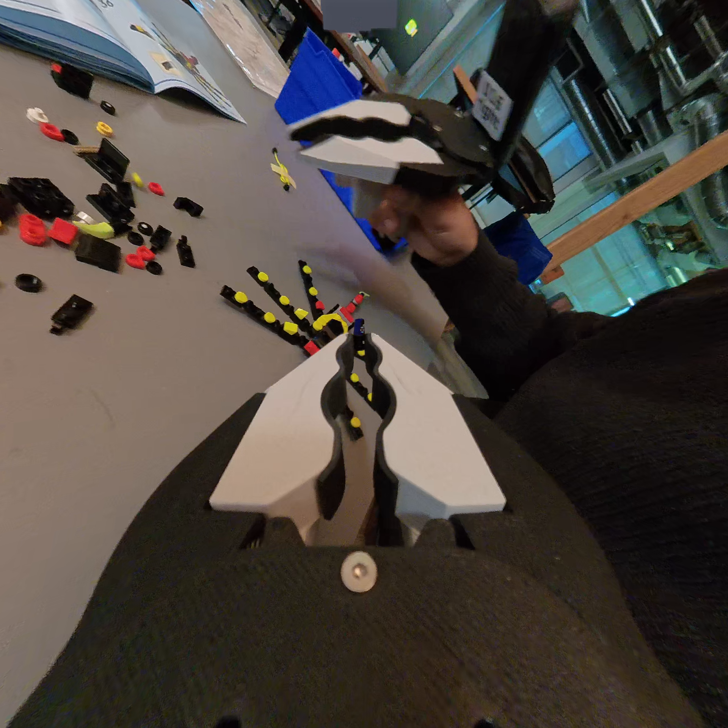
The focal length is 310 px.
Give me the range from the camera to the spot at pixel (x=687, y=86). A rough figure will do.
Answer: 2.9m
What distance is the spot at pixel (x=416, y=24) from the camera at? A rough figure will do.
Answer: 4.4m
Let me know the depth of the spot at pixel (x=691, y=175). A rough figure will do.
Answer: 2.0m
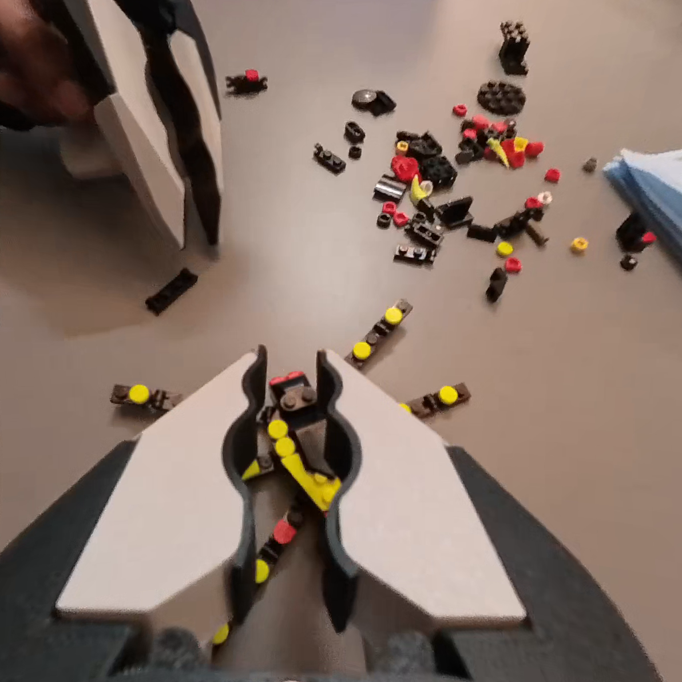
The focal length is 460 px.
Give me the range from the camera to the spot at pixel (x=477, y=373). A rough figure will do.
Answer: 0.2m
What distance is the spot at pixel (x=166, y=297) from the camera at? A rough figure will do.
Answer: 0.2m
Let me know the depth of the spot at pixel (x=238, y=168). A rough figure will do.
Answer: 0.3m
